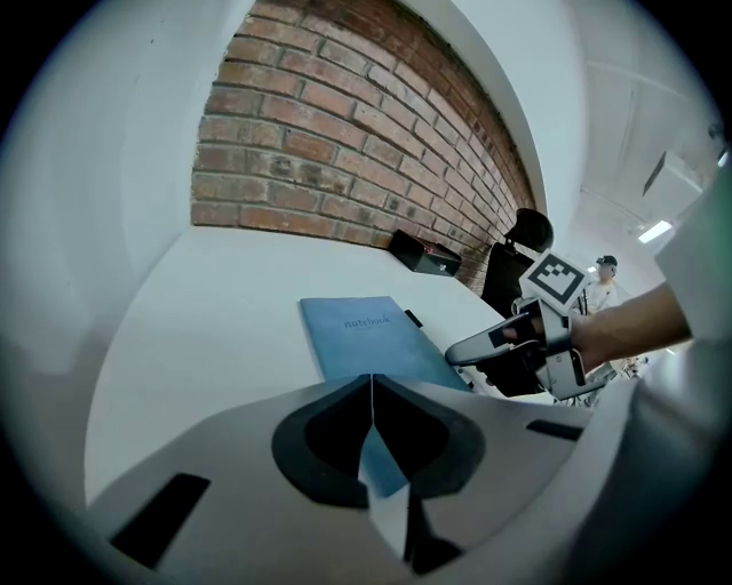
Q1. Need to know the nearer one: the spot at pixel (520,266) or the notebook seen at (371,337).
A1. the notebook seen at (371,337)

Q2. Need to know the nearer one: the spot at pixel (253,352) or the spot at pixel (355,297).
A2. the spot at pixel (253,352)

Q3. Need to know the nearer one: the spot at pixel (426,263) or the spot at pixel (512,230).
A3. the spot at pixel (426,263)

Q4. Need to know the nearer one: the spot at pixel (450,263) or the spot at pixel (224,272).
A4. the spot at pixel (224,272)

